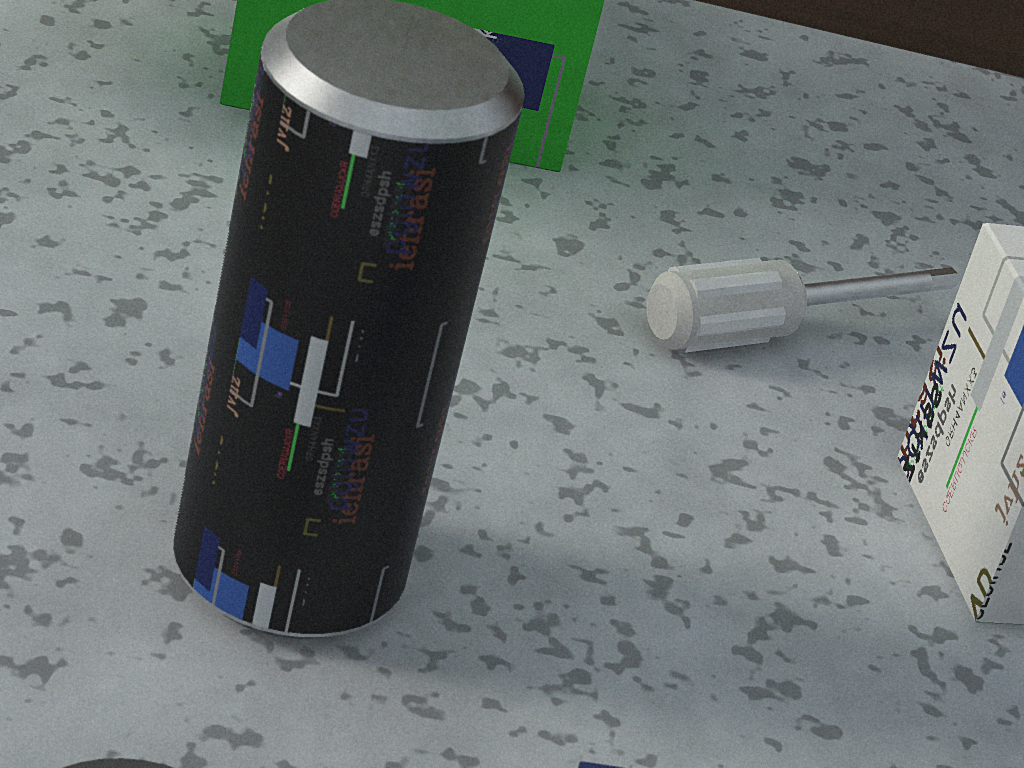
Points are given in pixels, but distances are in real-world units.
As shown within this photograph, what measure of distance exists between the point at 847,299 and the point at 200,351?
0.18m

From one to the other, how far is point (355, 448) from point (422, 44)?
0.277 feet

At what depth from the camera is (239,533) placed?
0.56 m

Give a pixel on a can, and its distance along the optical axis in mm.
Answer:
(342,312), 524 mm

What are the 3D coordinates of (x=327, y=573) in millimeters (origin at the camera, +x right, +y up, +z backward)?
(-39, -40, -562)

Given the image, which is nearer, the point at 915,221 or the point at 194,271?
the point at 194,271

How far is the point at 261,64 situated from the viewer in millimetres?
516

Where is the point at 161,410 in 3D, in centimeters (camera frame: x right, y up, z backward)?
(-8.5, -0.6, -63.5)

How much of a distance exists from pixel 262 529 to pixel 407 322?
6.0cm

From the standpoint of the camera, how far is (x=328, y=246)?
0.52 metres

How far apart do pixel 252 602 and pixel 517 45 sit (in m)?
0.24

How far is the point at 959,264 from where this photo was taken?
779 mm

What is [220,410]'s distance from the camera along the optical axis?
551 millimetres

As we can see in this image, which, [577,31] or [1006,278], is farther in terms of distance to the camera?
[577,31]

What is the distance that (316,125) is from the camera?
0.50 m

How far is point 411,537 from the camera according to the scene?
1.887 feet

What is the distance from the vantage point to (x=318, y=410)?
1.762 ft

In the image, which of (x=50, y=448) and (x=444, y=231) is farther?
(x=50, y=448)
